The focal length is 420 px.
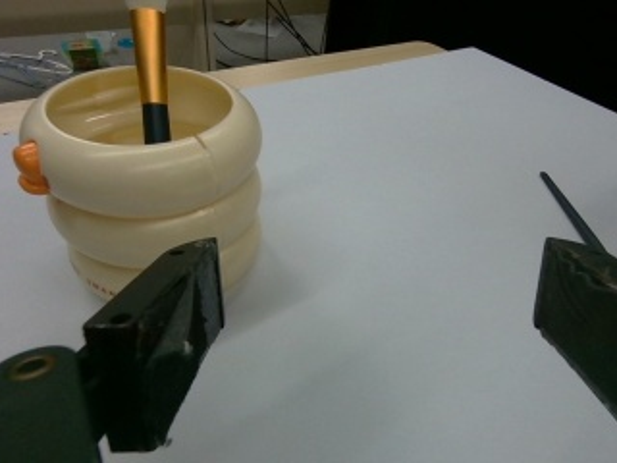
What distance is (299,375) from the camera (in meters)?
0.209

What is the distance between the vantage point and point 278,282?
25.2 cm

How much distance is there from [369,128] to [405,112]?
2.41 inches

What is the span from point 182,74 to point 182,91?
1.0 cm

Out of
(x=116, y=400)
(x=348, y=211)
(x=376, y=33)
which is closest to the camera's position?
(x=116, y=400)

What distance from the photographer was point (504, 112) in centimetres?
46.0

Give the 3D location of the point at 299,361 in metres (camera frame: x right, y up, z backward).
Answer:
(-0.004, -0.066, -0.214)

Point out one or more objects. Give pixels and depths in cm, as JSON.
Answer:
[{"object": "cream ringed holder", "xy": [145, 182], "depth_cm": 17.2}]

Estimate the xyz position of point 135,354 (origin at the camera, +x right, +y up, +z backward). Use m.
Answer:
(-0.027, -0.019, -0.067)

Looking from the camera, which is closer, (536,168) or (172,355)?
(172,355)

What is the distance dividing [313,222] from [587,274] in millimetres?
226

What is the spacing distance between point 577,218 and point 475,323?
0.155m

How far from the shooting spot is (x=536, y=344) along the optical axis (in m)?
0.233

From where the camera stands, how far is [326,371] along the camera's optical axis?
21.2 centimetres

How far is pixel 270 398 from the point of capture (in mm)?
199

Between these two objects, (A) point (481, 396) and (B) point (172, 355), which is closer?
(B) point (172, 355)

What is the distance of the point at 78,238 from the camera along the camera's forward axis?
0.196m

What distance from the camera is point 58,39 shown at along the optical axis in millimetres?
1997
